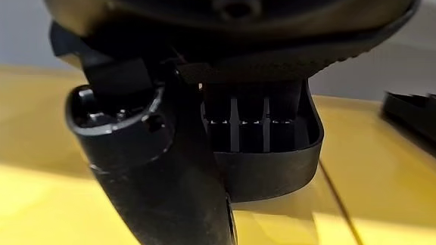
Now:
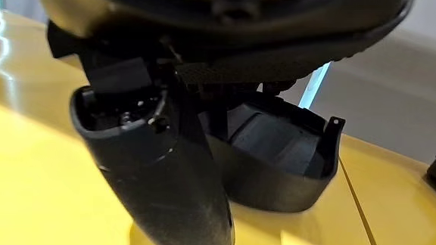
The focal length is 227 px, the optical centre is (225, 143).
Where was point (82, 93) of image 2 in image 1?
on the gripper
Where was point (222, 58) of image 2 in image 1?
on the gripper
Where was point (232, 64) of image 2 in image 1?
on the gripper
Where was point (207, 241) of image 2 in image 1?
on the gripper
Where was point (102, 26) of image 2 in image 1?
on the gripper
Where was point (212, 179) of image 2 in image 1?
on the gripper
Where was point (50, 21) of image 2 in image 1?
on the gripper
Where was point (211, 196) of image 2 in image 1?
on the gripper
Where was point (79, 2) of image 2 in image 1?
on the gripper
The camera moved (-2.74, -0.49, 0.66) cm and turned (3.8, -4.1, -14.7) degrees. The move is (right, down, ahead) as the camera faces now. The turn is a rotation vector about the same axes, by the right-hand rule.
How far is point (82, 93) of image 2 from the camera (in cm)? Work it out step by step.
Match in image 1: it moves with the camera, so can't triangulate
Depth ≈ 5.7 cm
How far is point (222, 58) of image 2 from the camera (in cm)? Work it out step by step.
Match in image 1: it moves with the camera, so can't triangulate
Depth ≈ 6.1 cm
